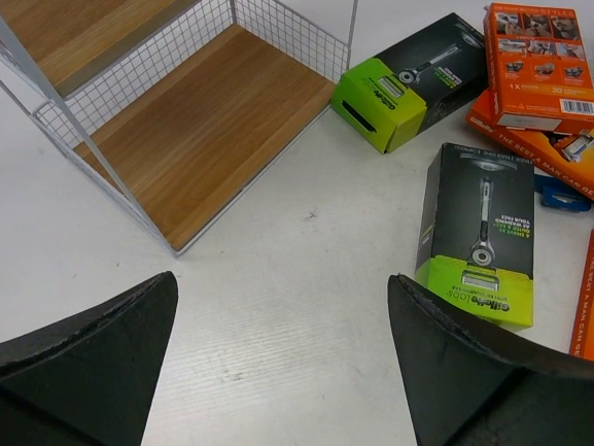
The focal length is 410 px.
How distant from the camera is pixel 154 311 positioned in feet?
0.410

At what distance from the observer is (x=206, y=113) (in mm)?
500

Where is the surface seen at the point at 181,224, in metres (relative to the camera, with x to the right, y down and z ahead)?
(-0.124, 0.001, 0.438)

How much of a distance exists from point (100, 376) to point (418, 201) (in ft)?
1.384

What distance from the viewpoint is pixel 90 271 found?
42.9 centimetres

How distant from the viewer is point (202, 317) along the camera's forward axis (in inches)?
16.10

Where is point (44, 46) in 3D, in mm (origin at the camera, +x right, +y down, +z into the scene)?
(-142, -99, 228)

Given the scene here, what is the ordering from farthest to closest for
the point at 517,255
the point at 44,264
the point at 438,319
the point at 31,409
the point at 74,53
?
the point at 44,264 > the point at 517,255 > the point at 74,53 > the point at 438,319 > the point at 31,409

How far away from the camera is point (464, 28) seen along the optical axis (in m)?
0.506

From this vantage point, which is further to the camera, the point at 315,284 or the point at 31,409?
the point at 315,284

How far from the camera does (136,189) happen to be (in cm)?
45.6

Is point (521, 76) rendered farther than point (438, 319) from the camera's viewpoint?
Yes

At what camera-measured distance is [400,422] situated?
36.8 centimetres

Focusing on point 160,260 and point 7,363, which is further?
point 160,260

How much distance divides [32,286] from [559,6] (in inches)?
31.26

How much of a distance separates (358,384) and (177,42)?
1.611 ft

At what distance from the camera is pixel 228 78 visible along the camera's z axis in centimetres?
52.5

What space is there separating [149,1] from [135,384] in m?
0.224

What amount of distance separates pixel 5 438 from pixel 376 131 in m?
0.453

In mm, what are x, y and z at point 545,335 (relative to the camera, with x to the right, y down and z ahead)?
(250, 113, 401)

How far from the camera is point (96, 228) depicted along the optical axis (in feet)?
1.478

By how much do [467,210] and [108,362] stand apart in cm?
37.5

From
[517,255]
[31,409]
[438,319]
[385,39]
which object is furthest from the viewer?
[385,39]
